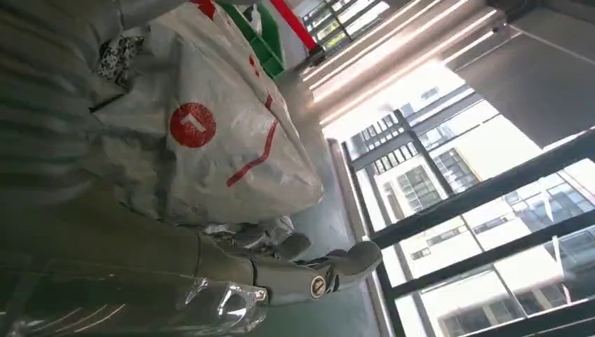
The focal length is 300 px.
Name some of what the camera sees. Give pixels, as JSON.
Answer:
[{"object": "parcel", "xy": [218, 134]}]

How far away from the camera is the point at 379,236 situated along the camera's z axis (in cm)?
283.0
